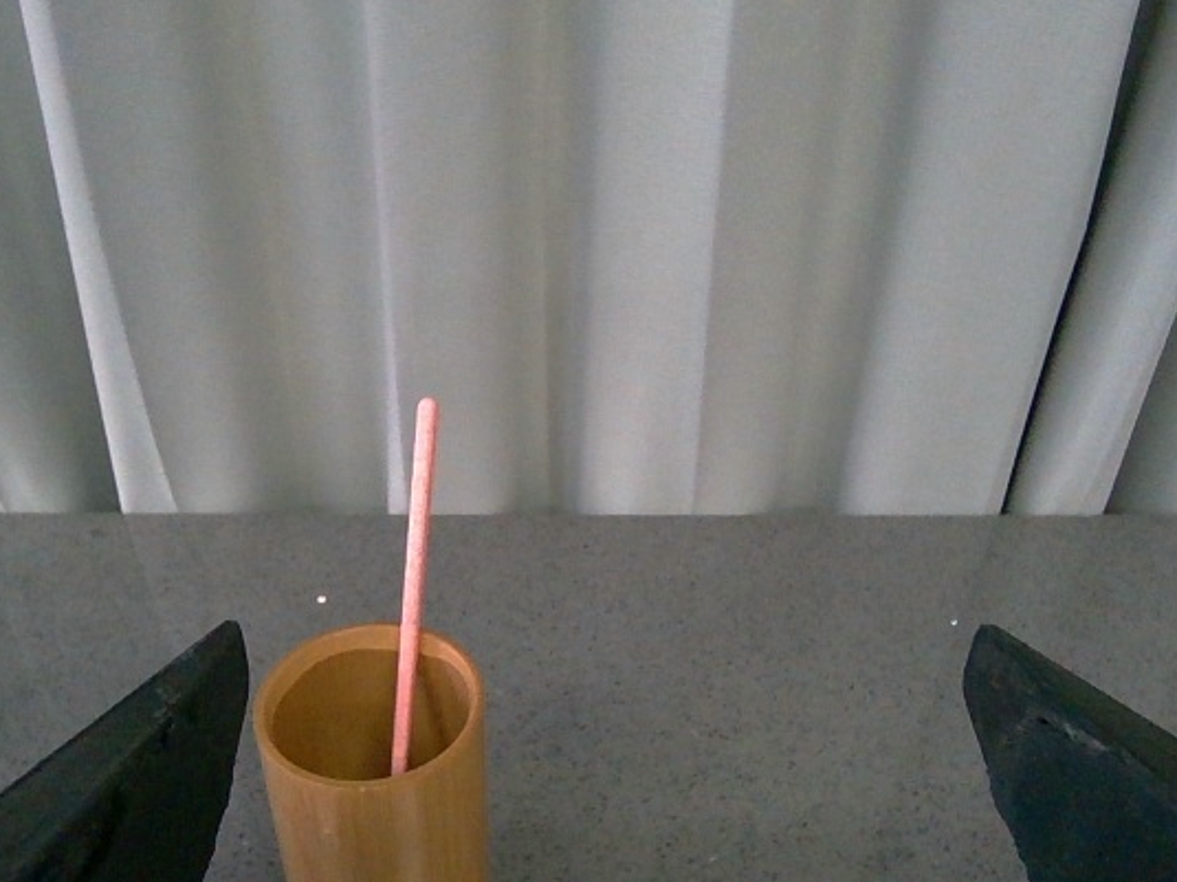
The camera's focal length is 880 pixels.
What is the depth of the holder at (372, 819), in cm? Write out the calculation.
Actual span ≈ 7.4 cm
Edges: (272, 800), (485, 793)
Apparent span = sqrt((485 - 272)^2 + (800 - 793)^2) = 213 px
Depth = focal length * actual span / apparent span = 880 * 7.4 / 213 = 30.6 cm
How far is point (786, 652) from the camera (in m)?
0.511
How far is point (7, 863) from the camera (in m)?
0.063
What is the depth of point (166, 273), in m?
0.545
